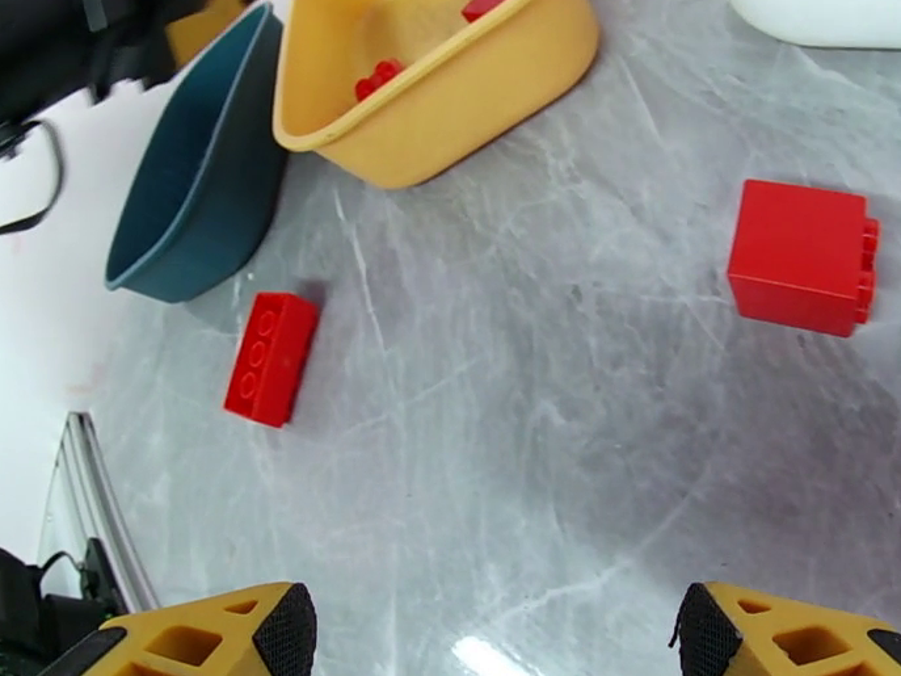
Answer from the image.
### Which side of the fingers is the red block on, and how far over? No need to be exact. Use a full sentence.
The lateral move that lines the hand up with the red block is 8 cm right.

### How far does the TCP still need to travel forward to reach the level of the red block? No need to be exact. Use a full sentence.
To be level with the red block, the gripper must still advance 7 cm.

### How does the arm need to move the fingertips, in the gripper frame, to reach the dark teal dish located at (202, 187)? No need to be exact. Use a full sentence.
The end effector reaches the dark teal dish with its fingertips after moving 17 cm left, 4 cm up and 23 cm forward.

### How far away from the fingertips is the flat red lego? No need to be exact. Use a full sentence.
Measured at the fingertips, my distance to the flat red lego is 19 cm.

